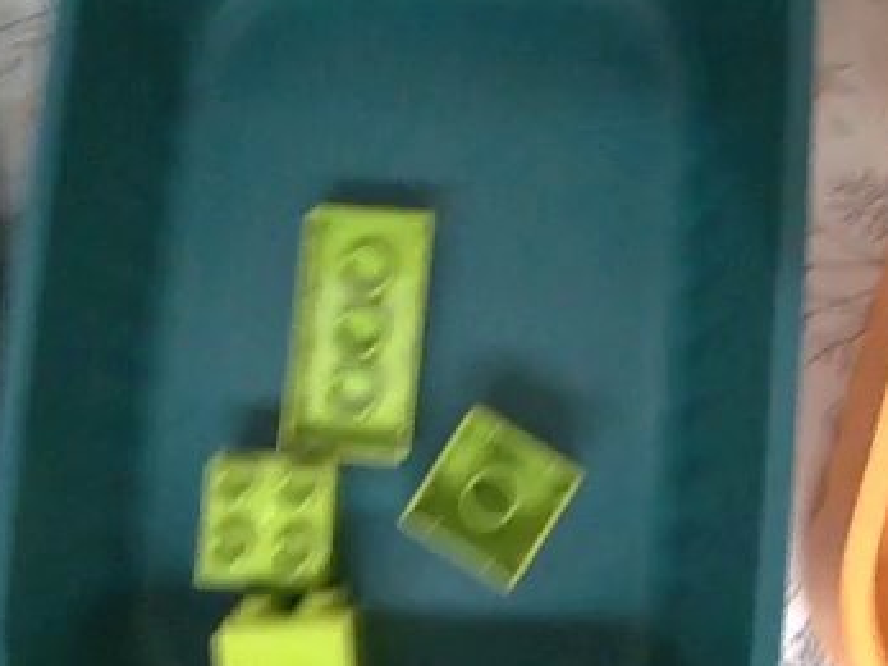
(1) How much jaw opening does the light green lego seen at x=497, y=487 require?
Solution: 3.2cm.
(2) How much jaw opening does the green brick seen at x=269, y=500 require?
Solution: 3.3cm.
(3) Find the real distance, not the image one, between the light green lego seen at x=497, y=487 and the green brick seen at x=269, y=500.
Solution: 5.6cm.
